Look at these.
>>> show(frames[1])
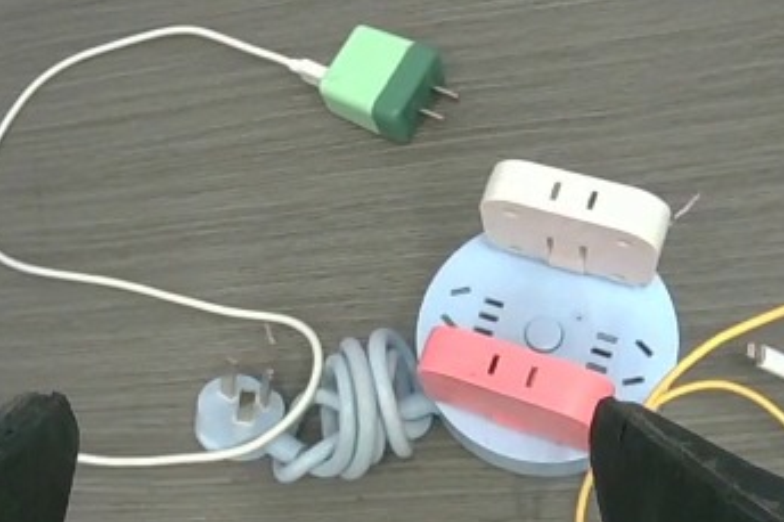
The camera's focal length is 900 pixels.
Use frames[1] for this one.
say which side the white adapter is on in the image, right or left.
right

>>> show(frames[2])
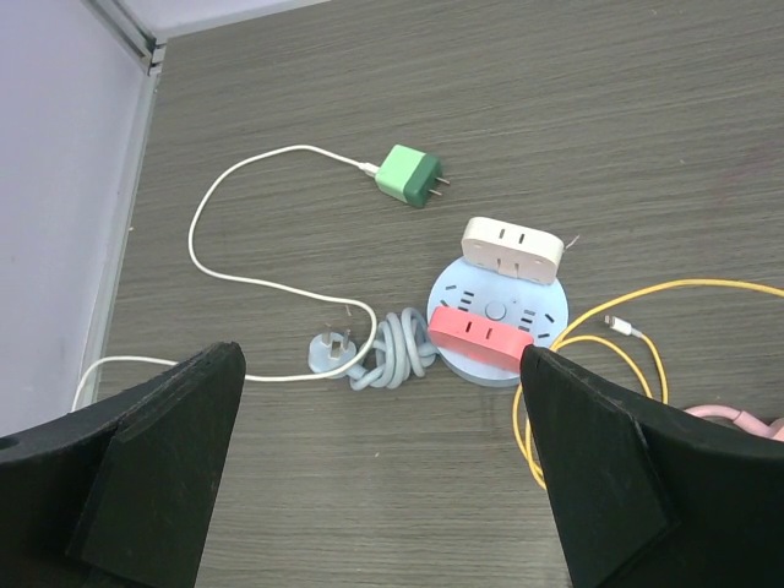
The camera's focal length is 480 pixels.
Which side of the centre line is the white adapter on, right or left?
right

